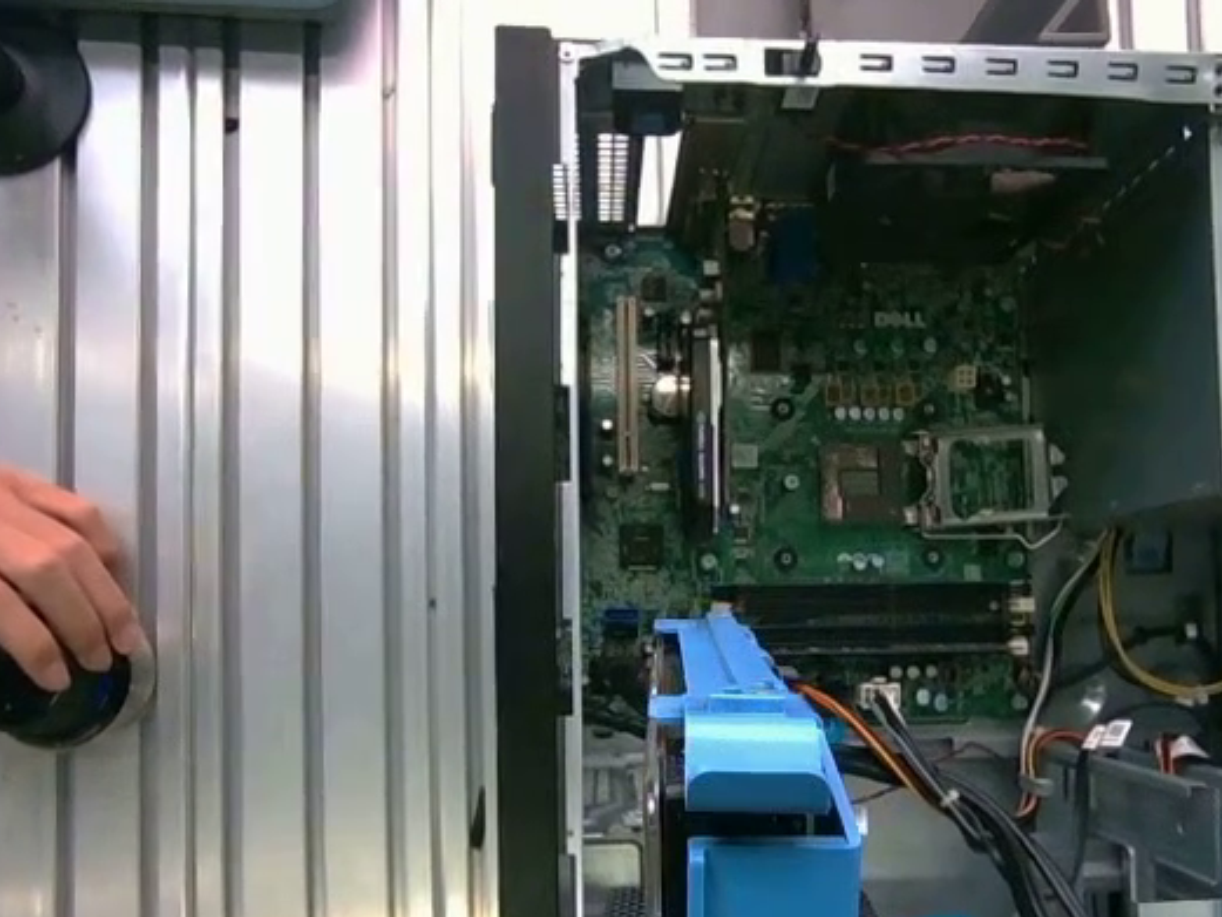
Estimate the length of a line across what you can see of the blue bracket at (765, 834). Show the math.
Real size ≈ 2.0 cm
Opposite edges: (687, 843), (855, 825)
Size in the image = √((855 - 687)² + (843 - 825)²) = 169 px
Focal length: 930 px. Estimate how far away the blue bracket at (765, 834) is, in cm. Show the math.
Distance from the camera = focal length · real size / size in the image = 930 · 2.0 / 169 = 11.0 cm
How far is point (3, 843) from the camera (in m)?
0.45
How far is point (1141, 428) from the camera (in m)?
0.39
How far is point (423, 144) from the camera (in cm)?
48.0
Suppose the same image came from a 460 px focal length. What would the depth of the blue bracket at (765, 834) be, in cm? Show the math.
Distance from the camera = focal length · real size / size in the image = 460 · 2.0 / 169 = 5.4 cm
